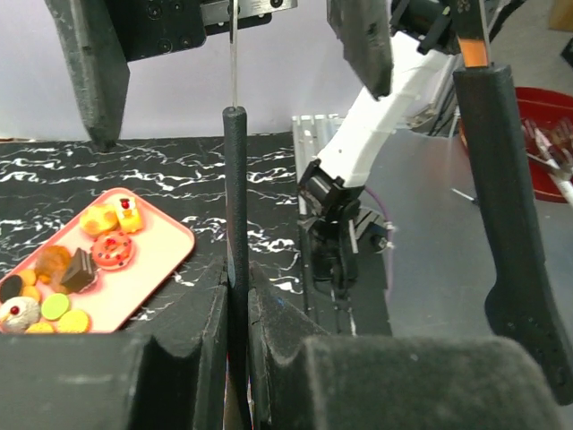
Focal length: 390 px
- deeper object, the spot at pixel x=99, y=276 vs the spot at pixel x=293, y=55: The spot at pixel x=293, y=55.
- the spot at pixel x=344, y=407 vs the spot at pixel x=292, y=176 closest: The spot at pixel x=344, y=407.
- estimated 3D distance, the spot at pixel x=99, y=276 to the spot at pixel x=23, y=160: 364 millimeters.
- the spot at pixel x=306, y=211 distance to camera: 701 millimeters.
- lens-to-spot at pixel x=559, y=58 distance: 2369 millimeters.
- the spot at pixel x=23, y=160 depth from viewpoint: 758 millimeters.
